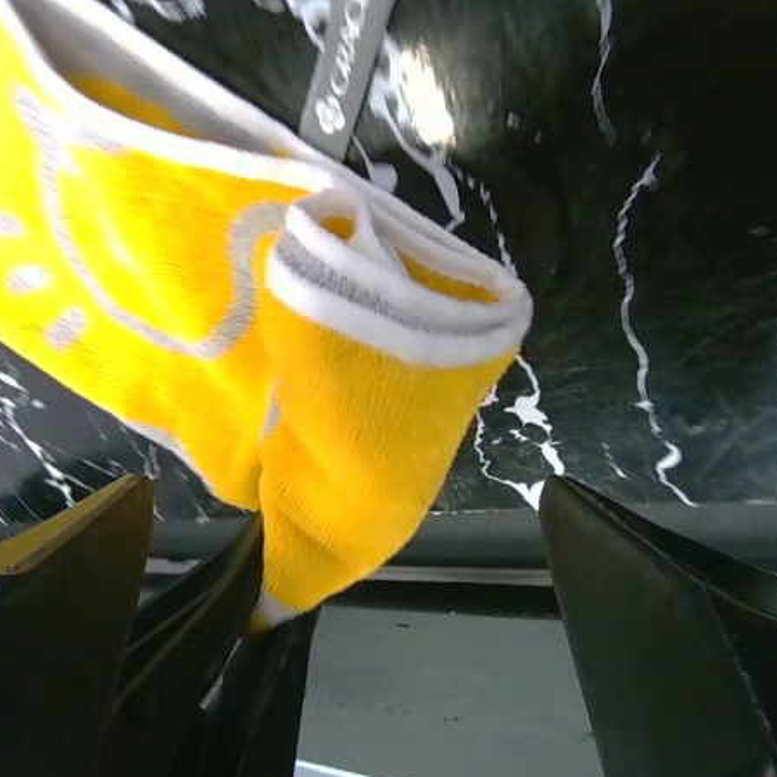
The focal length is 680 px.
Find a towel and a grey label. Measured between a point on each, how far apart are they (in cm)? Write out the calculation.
Towel: pixel (142, 233), depth ≈ 18.1 cm
Grey label: pixel (349, 45), depth ≈ 14.5 cm
Difference in the image plane ≈ 6.4 cm
Depth difference = 18.1 − 14.5 = 3.6 cm
Distance = √(difference in the image plane² + depth difference²) = √(6.4² + 3.6²) = 7.3 cm
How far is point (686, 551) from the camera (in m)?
0.099
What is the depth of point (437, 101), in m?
0.143
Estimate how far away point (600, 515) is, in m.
0.117
